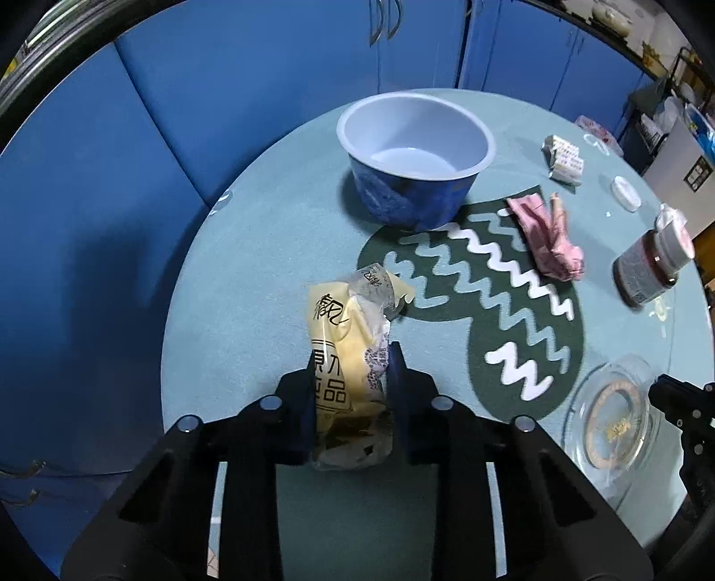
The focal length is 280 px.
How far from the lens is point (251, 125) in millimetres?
233

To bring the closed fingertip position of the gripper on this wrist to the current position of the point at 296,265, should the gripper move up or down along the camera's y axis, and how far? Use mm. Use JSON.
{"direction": "up", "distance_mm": 47}

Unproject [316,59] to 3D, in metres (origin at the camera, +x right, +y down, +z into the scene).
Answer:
(-0.049, -0.276, 0.246)

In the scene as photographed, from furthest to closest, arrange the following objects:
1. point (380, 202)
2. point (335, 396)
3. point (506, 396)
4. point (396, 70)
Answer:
point (396, 70) → point (380, 202) → point (506, 396) → point (335, 396)

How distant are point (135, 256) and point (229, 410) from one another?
0.542 ft

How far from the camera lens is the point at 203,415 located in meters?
0.122

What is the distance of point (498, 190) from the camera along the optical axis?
0.573 feet

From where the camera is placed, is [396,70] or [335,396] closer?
[335,396]

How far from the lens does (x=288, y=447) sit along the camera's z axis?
2.54 inches

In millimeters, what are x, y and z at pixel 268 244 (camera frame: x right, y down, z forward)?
(-55, -27, 164)

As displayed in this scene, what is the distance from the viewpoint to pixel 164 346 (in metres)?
0.139

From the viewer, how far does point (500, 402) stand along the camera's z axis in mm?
118

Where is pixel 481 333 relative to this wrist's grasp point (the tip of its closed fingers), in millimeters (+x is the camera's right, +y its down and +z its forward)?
(66, -11, 3)

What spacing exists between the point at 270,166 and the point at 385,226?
109 mm

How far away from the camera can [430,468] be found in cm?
10.7

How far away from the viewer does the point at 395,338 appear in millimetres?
135

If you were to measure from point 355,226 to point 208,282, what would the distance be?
98 mm

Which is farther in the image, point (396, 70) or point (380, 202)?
point (396, 70)

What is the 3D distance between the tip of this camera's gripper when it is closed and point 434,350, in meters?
0.039

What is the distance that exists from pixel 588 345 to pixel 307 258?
7.22 inches

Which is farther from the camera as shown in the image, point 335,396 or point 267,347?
point 267,347

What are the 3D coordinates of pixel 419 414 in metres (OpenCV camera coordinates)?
(0.019, 0.038, 0.074)

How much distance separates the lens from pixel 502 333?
133 millimetres

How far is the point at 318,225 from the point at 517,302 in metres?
0.128

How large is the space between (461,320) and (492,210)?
0.084m

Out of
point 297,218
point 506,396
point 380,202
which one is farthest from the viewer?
point 297,218

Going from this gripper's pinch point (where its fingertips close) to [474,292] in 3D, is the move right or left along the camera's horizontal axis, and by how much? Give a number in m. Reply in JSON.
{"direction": "right", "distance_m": 0.065}
